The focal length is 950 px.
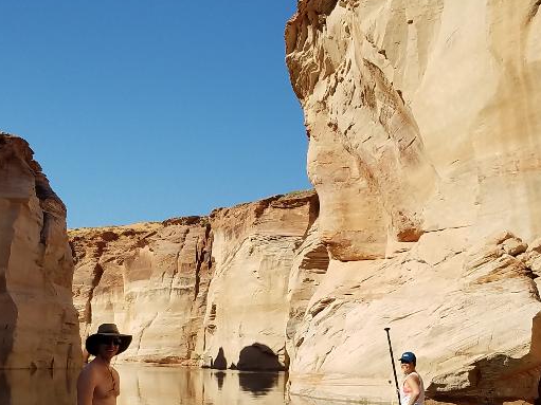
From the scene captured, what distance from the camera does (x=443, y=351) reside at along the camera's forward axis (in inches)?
751

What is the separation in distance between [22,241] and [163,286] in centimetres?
2667

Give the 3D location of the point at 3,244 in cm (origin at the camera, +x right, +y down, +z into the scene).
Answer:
(-1222, 196, 4398)

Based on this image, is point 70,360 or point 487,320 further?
point 70,360

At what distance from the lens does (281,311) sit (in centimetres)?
5587

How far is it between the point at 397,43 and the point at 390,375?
977cm

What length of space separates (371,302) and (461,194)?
4.21 metres

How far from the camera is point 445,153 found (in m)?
23.7

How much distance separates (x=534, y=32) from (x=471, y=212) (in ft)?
14.6

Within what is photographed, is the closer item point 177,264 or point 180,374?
point 180,374

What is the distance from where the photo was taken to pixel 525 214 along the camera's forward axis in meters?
19.9

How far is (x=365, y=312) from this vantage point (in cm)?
2496

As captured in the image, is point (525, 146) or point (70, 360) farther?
point (70, 360)

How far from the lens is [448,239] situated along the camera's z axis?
23.0m

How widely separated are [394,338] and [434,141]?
5421mm

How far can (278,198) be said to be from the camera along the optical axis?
195ft

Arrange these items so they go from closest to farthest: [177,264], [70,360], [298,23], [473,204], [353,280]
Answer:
[473,204]
[353,280]
[298,23]
[70,360]
[177,264]

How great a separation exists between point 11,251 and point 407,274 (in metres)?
24.7

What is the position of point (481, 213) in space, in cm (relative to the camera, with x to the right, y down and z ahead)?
(480, 24, 2155)

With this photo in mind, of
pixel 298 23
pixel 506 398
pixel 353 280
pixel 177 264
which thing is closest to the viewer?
pixel 506 398

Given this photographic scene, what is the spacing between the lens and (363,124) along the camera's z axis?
30081 millimetres

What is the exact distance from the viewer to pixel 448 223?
23.3 meters

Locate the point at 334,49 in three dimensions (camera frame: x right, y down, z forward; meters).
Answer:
(2.19, -5.23, 32.80)
